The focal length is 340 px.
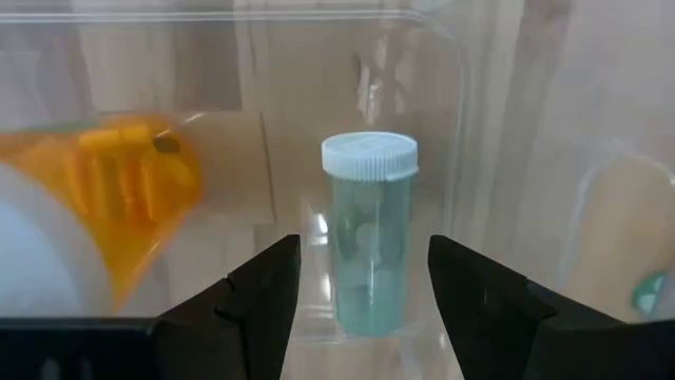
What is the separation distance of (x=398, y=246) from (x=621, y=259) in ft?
0.352

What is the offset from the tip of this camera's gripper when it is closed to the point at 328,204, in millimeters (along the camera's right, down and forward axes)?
(-14, -15, 16)

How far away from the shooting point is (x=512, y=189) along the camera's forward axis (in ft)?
0.428

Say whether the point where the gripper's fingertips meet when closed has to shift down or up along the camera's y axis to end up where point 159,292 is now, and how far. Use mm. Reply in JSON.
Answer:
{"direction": "down", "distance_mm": 20}

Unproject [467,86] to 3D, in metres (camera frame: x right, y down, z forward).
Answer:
(0.043, -0.036, 0.115)

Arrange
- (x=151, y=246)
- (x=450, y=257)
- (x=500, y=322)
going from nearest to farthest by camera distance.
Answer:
1. (x=500, y=322)
2. (x=450, y=257)
3. (x=151, y=246)

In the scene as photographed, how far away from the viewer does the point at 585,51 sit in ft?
0.374

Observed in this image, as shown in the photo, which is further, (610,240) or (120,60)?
(610,240)

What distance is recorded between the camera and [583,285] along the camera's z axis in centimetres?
15.0

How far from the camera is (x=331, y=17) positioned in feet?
0.342

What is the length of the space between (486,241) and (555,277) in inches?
1.57

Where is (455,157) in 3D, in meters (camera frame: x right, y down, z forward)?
(0.042, -0.013, 0.124)

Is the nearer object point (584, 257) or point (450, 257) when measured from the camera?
point (450, 257)

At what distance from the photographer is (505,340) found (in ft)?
0.216

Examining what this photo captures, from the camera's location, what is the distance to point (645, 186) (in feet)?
0.442

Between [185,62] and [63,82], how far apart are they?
0.125 ft

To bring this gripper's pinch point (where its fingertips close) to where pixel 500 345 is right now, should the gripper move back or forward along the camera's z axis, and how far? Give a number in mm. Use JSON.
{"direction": "back", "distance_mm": 42}

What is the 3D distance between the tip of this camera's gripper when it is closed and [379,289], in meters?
0.018

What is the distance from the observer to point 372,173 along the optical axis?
10.2 centimetres

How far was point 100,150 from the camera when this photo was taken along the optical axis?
97 mm

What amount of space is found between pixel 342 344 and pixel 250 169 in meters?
0.087

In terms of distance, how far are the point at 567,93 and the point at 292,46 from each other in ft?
0.316

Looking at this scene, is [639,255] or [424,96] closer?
[424,96]

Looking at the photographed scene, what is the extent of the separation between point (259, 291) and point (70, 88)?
0.307 feet

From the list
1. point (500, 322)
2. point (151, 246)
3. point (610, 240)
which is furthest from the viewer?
point (610, 240)

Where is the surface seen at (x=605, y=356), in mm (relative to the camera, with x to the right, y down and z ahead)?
(35, 21, 44)

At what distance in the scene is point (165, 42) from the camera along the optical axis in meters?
0.103
